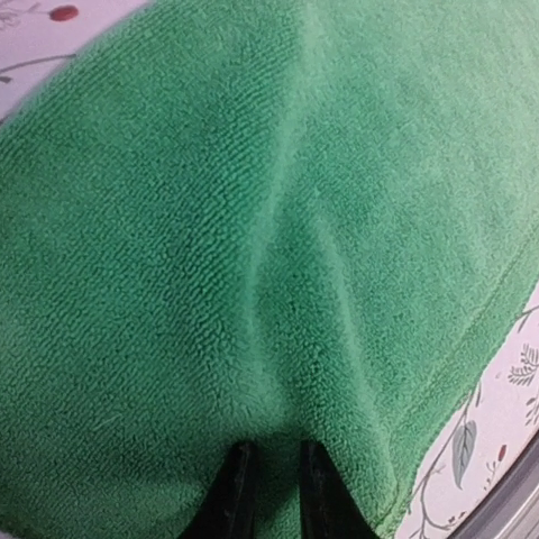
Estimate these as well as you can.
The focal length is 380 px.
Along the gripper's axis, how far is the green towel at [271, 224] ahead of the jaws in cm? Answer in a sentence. The green towel is 2.5 centimetres ahead.
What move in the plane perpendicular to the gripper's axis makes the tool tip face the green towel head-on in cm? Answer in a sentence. Adjust 0.2 centimetres left and 5.6 centimetres up.
